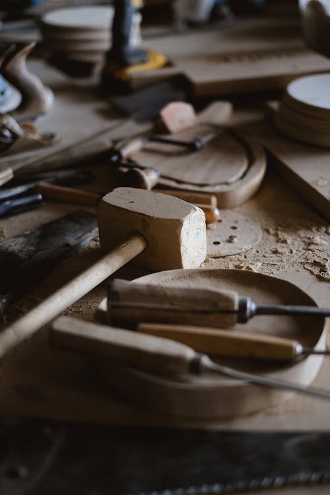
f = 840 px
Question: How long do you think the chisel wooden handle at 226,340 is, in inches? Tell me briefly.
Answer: Roughly 5.9 inches.

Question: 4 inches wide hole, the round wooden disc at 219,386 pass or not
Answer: No.

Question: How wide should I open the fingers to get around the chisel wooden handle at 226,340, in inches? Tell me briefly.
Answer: About 0.9 inches across.

